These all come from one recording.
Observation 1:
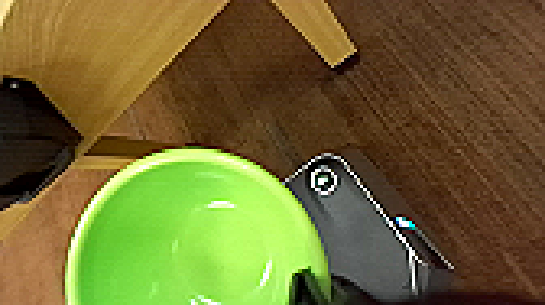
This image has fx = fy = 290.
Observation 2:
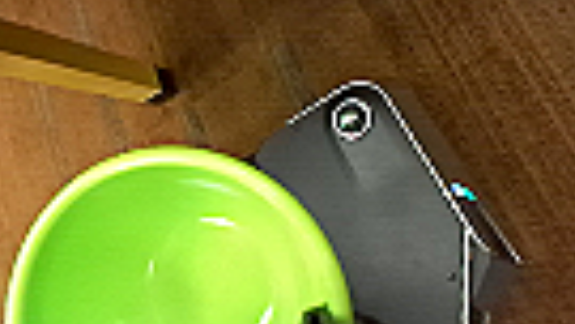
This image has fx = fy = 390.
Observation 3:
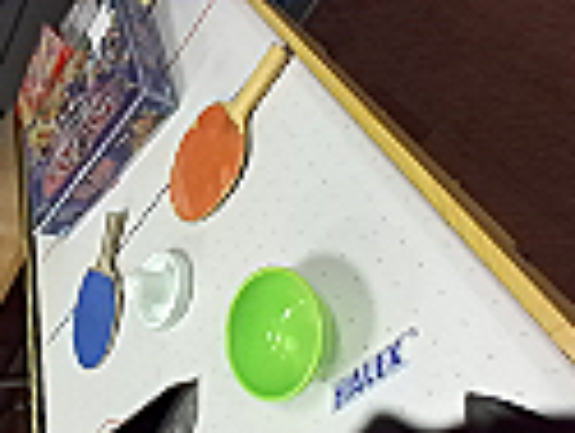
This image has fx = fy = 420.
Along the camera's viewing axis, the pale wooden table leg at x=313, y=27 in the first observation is 0.643 meters out.
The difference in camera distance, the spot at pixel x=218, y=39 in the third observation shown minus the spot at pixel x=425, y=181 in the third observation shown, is 0.289 meters.
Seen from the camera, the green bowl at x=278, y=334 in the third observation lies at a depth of 0.396 meters.
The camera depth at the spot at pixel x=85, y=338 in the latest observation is 0.661 meters.
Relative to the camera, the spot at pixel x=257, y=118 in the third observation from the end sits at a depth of 1.031 meters.
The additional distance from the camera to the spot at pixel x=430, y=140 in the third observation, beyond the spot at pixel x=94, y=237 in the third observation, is 0.448 meters.
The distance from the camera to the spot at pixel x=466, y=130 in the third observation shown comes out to 1.127 meters.
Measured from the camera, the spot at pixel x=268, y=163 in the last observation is 0.473 meters away.
